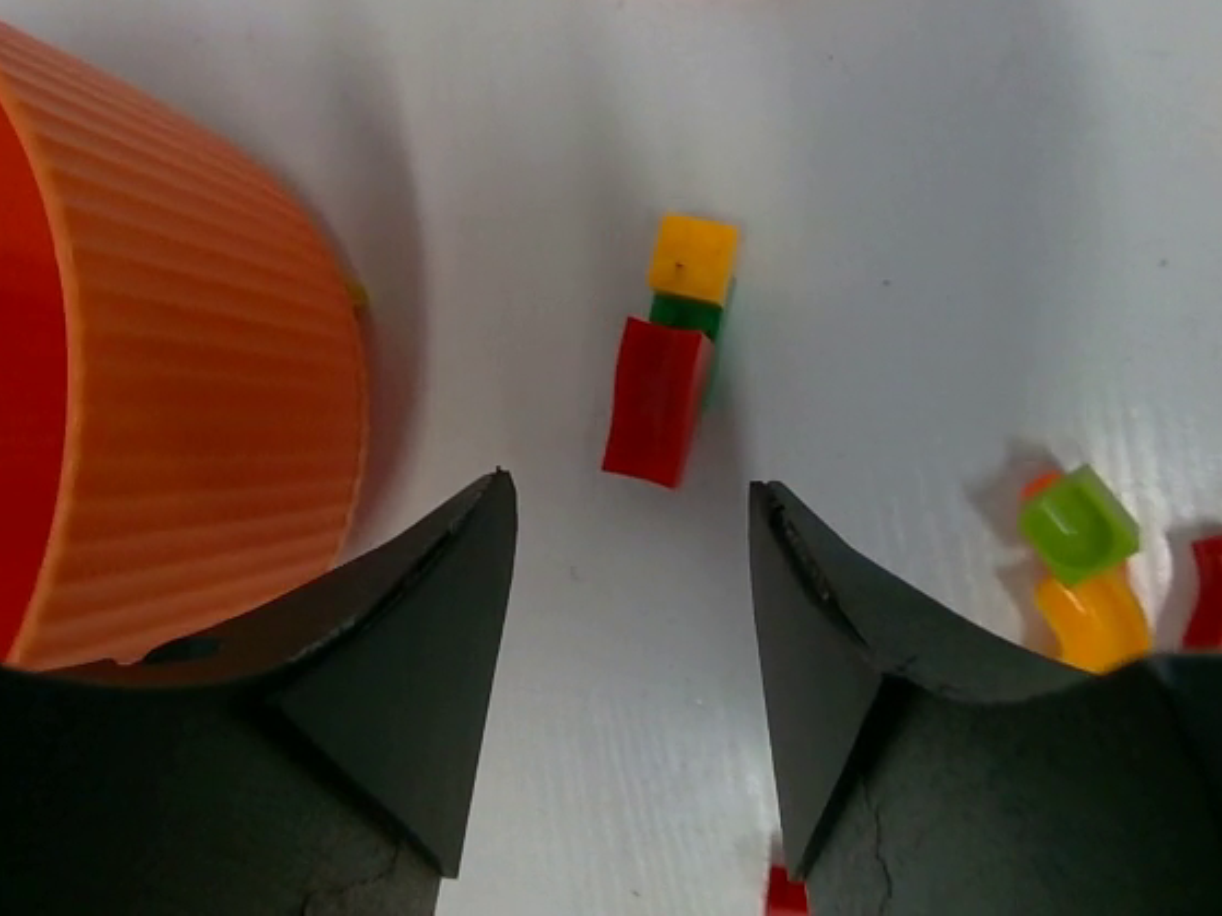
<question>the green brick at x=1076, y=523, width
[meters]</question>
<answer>approximately 0.018m</answer>
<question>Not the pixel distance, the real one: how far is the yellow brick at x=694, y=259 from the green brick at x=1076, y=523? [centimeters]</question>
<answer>approximately 9.0cm</answer>
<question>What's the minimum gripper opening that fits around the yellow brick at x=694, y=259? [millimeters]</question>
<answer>approximately 17mm</answer>
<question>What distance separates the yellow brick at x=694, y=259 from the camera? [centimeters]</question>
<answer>approximately 17.5cm</answer>
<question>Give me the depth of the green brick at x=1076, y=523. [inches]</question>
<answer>approximately 6.3in</answer>
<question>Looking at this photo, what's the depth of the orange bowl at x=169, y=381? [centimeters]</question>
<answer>approximately 12.7cm</answer>
